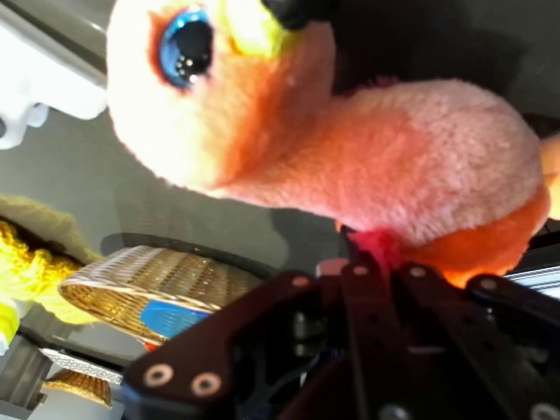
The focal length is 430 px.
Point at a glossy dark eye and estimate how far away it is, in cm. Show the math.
Location: (188, 32)
Edges: (160, 47), (212, 49)
Span in pixels = √((212 - 160)² + (49 - 47)²) = 52 px
Physical span ≈ 1.4 cm
Distance from the camera = focal length · physical span / span in pixels = 430 · 1.4 / 52 = 11.6 cm
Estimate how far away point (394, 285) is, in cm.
13.0
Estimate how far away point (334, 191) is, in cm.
14.3
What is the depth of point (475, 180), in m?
0.132
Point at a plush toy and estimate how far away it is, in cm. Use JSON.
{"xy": [417, 161], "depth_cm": 13.6}
